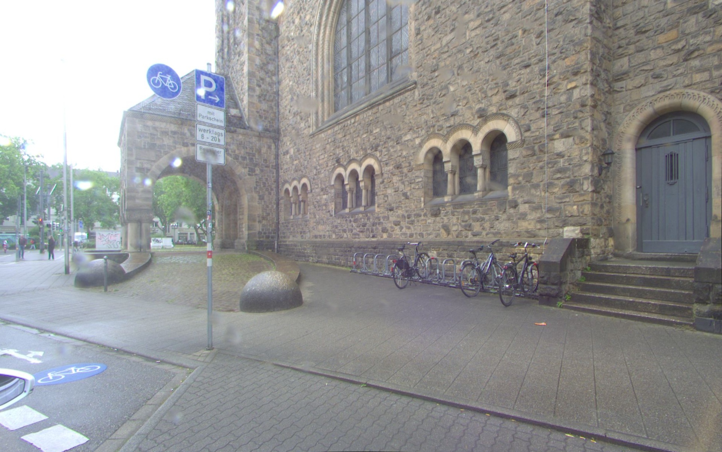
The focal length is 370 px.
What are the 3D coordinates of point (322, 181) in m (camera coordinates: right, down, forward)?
(-1.71, -2.19, 16.42)

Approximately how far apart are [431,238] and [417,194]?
1.42m

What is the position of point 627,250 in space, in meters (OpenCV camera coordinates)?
(5.60, 0.36, 7.78)

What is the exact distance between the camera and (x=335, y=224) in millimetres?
15554

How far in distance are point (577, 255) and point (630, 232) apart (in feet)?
5.75

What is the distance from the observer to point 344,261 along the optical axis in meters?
14.6

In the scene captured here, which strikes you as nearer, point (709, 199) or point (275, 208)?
point (709, 199)

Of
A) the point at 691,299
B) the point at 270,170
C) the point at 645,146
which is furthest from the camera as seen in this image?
the point at 270,170

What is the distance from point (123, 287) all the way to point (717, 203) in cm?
1384

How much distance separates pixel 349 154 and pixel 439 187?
15.7 ft

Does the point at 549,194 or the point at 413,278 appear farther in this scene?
the point at 413,278

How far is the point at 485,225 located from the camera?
937cm

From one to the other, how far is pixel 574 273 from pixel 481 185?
11.3 feet

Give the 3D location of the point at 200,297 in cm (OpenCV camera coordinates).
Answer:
(-392, 150, 900)

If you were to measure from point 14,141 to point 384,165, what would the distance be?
4027 inches

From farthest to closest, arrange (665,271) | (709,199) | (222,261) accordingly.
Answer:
(222,261) → (709,199) → (665,271)

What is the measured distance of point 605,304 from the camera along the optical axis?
6.29 meters

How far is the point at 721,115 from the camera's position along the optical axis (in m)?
6.60

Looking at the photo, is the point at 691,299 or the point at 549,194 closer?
the point at 691,299

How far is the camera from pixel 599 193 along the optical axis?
7571 mm

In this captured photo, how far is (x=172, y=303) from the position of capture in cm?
838

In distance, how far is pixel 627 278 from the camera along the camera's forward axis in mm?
6493

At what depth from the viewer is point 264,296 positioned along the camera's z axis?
719 centimetres
